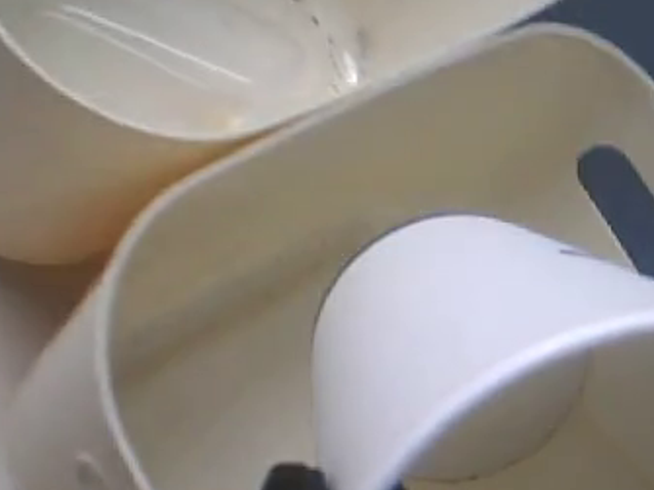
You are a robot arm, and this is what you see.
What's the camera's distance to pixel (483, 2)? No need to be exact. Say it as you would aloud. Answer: Forty centimetres.
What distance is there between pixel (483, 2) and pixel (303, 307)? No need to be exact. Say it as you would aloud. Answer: Fifteen centimetres.
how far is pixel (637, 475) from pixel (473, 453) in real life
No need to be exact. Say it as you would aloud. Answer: Three centimetres.
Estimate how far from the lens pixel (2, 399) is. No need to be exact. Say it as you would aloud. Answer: Thirty-four centimetres.
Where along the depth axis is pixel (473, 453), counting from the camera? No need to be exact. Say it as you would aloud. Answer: Eighteen centimetres.
